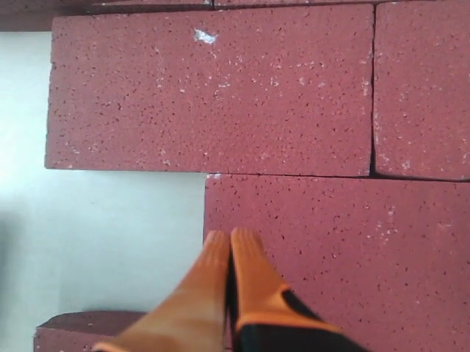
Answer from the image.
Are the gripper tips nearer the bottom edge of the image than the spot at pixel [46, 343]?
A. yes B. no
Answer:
B
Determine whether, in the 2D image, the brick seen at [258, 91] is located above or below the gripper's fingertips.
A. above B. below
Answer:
A
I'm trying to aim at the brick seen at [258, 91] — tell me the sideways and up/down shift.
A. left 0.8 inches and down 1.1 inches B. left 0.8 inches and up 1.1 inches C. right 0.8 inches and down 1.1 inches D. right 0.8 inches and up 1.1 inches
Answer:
D
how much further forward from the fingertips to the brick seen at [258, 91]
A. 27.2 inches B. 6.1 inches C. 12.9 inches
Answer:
B
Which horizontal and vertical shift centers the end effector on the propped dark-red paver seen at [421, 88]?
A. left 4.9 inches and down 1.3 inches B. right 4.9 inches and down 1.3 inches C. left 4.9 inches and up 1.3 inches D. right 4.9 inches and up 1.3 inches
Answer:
D
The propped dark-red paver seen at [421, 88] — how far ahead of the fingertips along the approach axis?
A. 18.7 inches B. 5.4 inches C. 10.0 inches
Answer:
B
